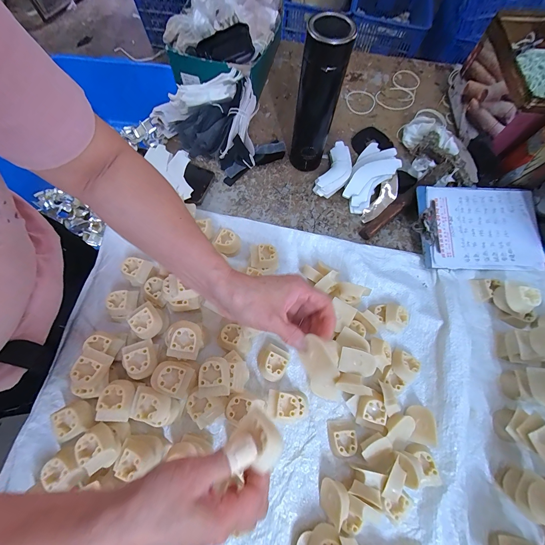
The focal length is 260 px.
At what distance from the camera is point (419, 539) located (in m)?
0.327

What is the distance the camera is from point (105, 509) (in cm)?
17.9

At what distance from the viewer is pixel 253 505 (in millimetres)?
203

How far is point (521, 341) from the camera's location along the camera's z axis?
1.259 feet

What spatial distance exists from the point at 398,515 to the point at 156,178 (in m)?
0.498

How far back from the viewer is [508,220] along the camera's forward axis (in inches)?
18.51

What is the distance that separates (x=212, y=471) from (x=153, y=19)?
2.288m

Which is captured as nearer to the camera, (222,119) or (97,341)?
(97,341)

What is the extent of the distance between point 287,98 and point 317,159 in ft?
0.607

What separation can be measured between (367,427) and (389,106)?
2.175ft

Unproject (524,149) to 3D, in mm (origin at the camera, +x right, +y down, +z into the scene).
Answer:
(441, -215, 455)

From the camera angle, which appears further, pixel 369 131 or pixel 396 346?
pixel 369 131

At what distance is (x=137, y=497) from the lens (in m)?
0.183

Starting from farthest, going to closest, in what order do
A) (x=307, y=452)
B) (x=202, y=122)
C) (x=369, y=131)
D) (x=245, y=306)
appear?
(x=369, y=131)
(x=202, y=122)
(x=307, y=452)
(x=245, y=306)

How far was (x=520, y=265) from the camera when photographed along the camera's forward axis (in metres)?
0.460

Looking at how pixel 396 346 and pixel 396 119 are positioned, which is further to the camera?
pixel 396 119

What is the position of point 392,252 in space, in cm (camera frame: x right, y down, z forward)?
(21.3, -3.6, 46.0)

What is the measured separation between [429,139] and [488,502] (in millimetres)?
580

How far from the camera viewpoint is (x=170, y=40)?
495mm

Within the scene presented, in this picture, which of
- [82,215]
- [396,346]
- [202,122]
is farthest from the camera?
[82,215]

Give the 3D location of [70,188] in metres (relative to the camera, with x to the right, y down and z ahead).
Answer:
(-0.204, -0.085, 0.262)

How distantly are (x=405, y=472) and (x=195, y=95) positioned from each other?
0.684m

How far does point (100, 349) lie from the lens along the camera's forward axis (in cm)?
35.6
